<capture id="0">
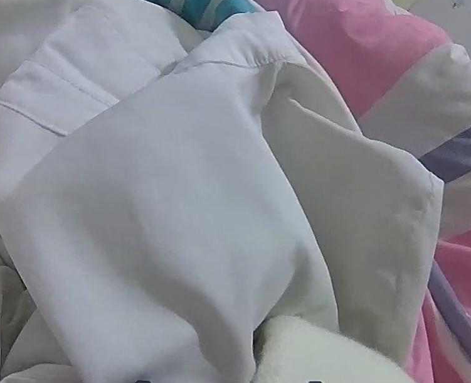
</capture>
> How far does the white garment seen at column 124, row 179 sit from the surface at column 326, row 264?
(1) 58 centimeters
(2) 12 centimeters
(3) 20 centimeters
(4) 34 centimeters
(2)
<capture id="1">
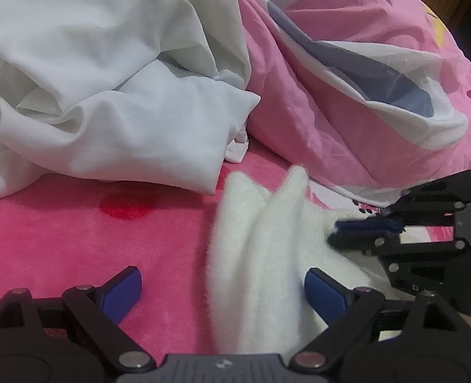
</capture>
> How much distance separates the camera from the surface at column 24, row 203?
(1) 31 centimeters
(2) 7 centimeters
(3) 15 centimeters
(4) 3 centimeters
(3)
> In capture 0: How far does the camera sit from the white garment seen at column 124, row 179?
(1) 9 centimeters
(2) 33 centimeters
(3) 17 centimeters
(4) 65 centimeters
(3)
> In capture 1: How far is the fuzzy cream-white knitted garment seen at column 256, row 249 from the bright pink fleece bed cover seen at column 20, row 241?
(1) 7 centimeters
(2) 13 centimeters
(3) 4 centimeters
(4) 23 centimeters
(2)
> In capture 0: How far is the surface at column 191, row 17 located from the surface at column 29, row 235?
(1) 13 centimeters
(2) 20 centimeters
(2)
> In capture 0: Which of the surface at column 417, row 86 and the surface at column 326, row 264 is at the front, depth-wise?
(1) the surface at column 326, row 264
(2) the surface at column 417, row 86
(1)
